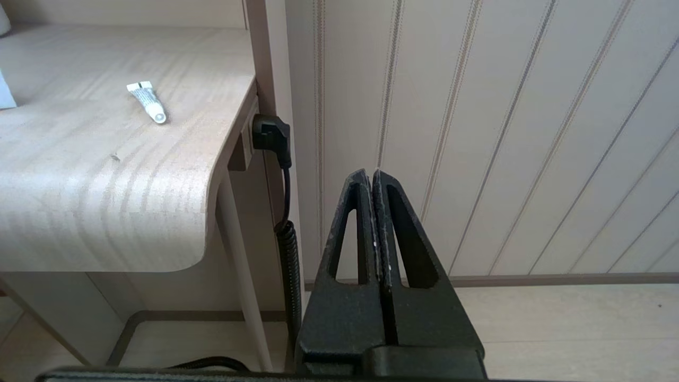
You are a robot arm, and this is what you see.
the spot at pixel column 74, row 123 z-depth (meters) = 0.279
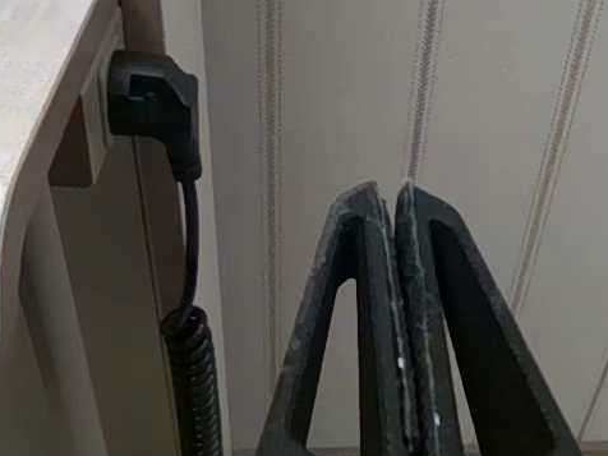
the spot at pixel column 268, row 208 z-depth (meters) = 0.773
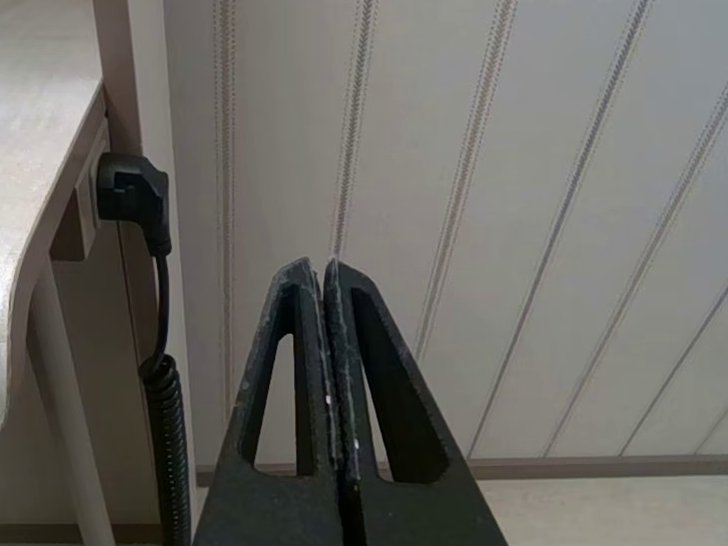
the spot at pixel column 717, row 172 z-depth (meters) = 0.765
